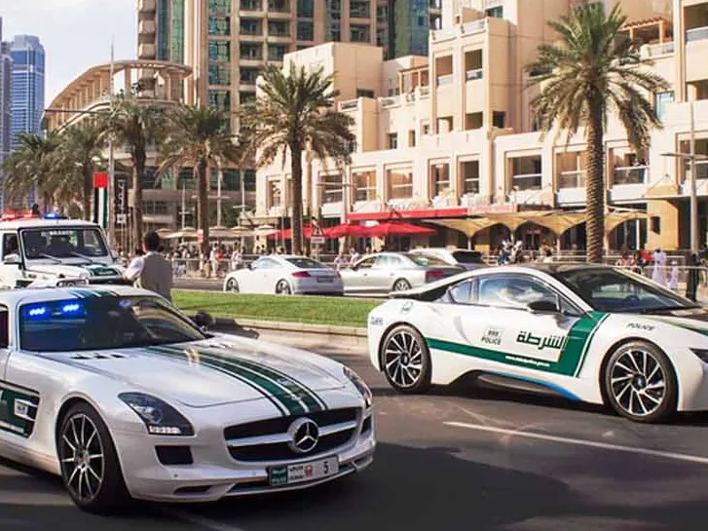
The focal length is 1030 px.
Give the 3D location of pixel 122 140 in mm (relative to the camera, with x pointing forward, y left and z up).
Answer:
(54232, 12179, 6550)

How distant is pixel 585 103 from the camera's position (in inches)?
1527

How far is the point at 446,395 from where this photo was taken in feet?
36.0

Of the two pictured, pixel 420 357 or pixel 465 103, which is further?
pixel 465 103

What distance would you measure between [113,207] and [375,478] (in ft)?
123

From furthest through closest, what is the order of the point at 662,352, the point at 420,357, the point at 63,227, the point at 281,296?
the point at 281,296, the point at 63,227, the point at 420,357, the point at 662,352

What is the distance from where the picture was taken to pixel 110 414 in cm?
602

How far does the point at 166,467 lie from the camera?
5.83m

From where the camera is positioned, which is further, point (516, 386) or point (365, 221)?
point (365, 221)

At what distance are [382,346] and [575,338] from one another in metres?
2.55

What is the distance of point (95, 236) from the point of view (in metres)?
20.7

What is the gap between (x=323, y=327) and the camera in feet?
54.7

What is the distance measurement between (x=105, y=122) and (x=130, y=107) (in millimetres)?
1732

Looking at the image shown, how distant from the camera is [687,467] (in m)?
7.34

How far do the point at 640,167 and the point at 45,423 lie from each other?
46.9m

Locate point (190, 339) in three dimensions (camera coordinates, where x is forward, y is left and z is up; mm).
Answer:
(7742, 1228, -555)

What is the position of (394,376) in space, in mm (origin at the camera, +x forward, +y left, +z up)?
(11162, -443, -1203)

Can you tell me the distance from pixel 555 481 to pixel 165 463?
2710 mm

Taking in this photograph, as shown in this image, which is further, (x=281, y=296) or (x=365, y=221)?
(x=365, y=221)

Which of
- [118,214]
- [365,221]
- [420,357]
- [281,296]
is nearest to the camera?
[420,357]

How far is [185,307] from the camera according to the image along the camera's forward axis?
2370 cm

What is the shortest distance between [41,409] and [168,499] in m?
1.25

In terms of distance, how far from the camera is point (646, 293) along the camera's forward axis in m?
10.0
